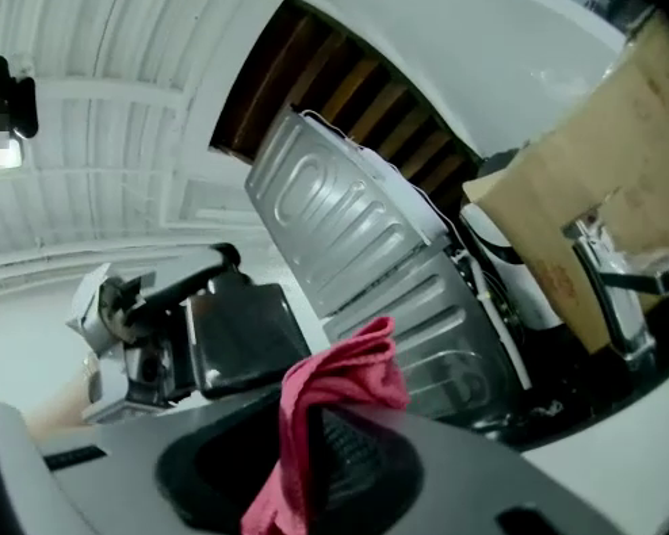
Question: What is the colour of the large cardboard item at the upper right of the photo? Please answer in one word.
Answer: Brown

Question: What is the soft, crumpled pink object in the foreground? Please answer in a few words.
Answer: A pink cloth.

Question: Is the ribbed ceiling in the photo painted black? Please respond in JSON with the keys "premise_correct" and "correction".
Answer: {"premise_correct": false, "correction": "The ribbed ceiling is white, not black."}

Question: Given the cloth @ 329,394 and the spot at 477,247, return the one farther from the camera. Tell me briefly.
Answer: The spot at 477,247 lies farther out.

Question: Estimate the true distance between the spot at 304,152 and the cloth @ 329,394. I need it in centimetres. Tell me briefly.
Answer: Around 84.5 cm.

